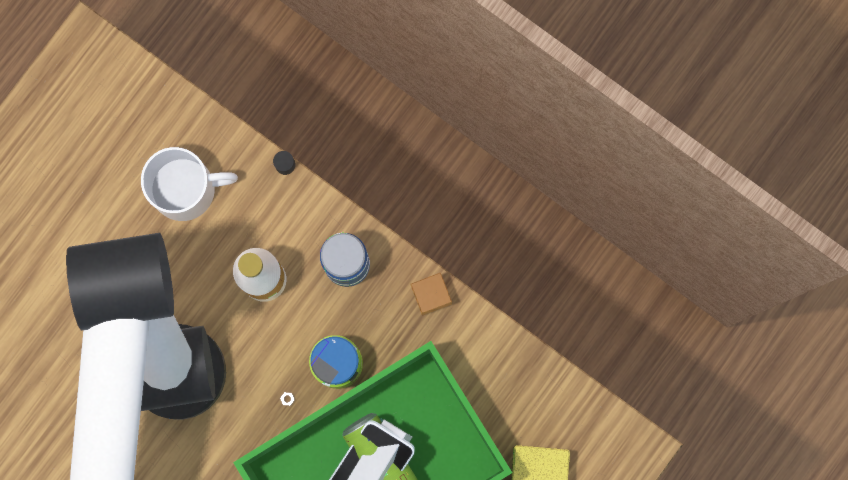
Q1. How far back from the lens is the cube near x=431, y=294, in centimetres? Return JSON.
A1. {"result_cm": 290}

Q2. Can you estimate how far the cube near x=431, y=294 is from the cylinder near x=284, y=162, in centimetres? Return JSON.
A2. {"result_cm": 27}

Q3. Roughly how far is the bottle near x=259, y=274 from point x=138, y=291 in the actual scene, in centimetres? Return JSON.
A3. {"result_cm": 32}

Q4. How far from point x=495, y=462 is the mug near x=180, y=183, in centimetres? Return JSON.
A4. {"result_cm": 57}

